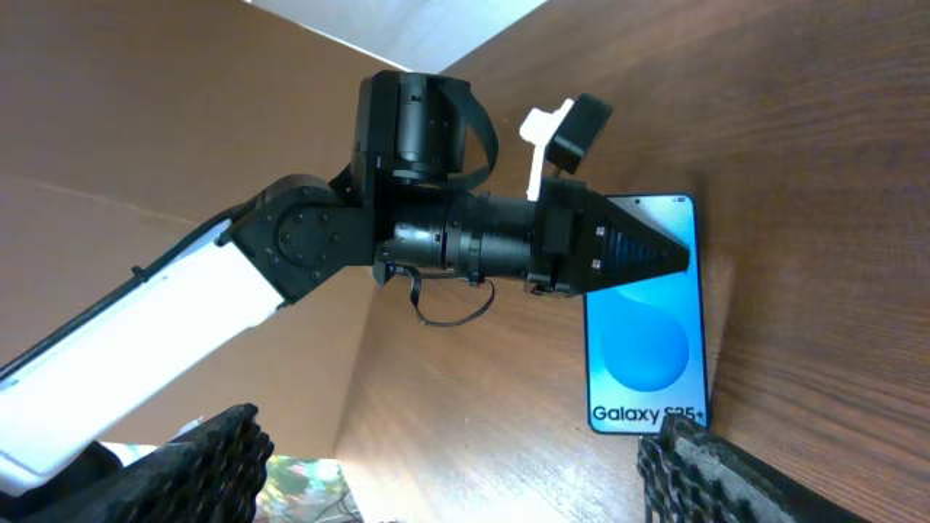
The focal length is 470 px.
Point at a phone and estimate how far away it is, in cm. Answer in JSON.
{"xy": [644, 314], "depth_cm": 30.7}
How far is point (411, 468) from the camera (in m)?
0.644
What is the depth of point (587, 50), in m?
0.517
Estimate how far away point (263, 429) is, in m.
0.905
